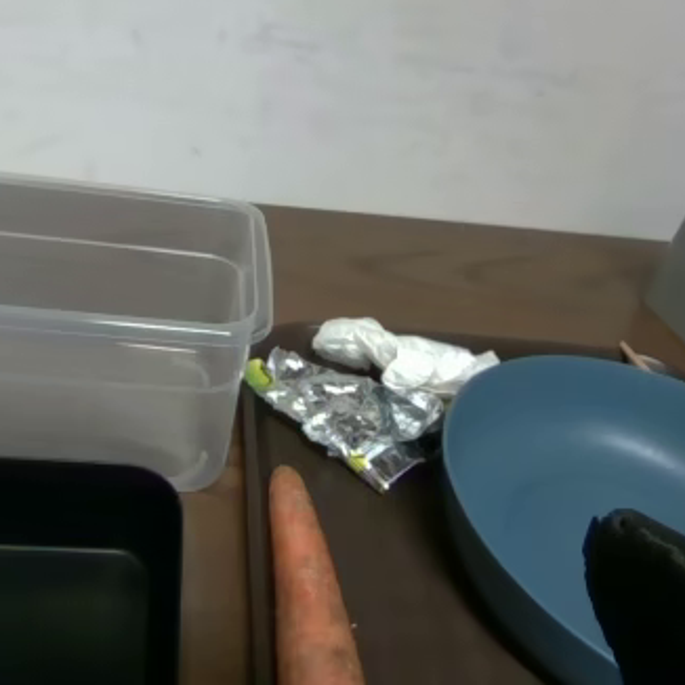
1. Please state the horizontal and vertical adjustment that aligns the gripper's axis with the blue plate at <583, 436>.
right: 16.9 cm, then down: 15.0 cm
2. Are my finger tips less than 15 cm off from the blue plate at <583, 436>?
nope
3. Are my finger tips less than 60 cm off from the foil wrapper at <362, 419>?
yep
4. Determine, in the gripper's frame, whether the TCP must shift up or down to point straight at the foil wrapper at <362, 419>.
down
